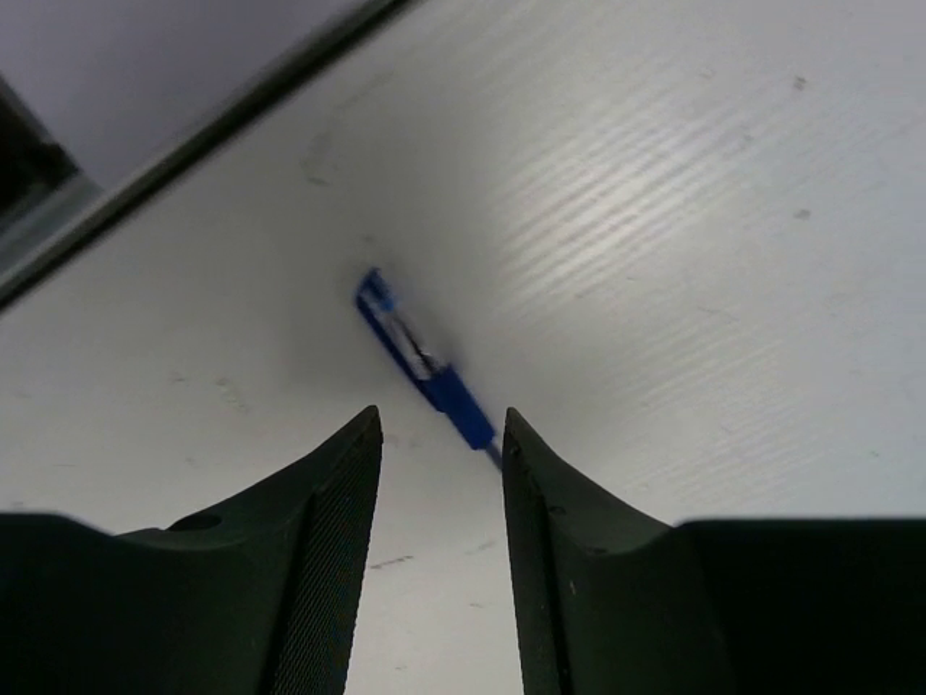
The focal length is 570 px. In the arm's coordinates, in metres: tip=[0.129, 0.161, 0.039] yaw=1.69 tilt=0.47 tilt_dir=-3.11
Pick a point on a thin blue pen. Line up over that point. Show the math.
Thin blue pen: pixel (421, 355)
Going straight down, the gripper lands at: (439, 369)
Gap right in the image ≈ -0.005 m
Gap up in the image ≈ 0.005 m
Image right, in the arm's axes = (cos(yaw), sin(yaw)) = (cos(1.69), sin(1.69)) = (-0.119, 0.993)
Image up, in the arm's axes = (-sin(yaw), cos(yaw)) = (-0.993, -0.119)
Move = gap right * image right + gap up * image up = -0.005 * (-0.119, 0.993) + 0.005 * (-0.993, -0.119) = (-0.004, -0.006) m
New position = tip + move = (0.129, 0.161) + (-0.004, -0.006) = (0.125, 0.155) m
Length of the move = sqrt((-0.004)^2 + (-0.006)^2) = 0.007 m
Lined up before the move (within 0.02 m)? 0.007 < 0.02, so yes
